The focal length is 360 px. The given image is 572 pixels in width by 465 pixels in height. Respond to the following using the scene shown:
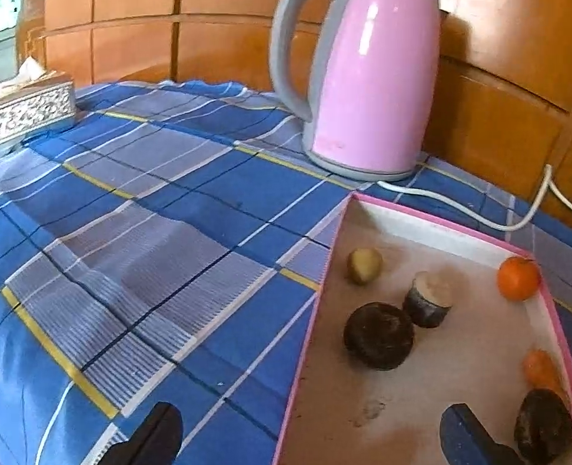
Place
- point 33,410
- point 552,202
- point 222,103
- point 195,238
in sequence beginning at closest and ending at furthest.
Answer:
1. point 33,410
2. point 195,238
3. point 552,202
4. point 222,103

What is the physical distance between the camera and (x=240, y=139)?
47.2 cm

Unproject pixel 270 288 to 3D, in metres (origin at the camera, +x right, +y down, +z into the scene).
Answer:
(-0.011, 0.039, 0.250)

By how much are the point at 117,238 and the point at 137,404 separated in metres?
0.16

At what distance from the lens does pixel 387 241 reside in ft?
1.01

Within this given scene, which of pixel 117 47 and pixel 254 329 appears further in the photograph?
pixel 117 47

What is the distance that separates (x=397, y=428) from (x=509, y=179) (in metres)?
0.46

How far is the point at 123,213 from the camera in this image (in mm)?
316

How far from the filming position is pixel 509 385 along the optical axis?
0.19 meters

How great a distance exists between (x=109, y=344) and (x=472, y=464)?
0.20 meters

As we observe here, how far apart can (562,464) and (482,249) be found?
0.656 feet

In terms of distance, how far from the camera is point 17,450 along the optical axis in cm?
14.2

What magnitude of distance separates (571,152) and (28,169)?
0.75 meters

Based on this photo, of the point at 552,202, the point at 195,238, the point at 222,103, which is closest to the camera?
the point at 195,238

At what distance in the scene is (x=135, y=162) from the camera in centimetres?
40.5

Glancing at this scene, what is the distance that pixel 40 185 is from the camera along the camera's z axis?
14.10 inches

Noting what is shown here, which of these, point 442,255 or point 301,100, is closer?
point 442,255

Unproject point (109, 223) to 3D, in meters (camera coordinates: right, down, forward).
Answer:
(-0.158, -0.014, 0.300)

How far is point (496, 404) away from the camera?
7.16 inches

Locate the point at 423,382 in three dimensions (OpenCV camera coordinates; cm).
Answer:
(8.4, 8.8, 19.3)

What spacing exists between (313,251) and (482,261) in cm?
15.9

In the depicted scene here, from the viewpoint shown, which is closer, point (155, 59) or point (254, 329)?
point (254, 329)

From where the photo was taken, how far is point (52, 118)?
48.5 centimetres
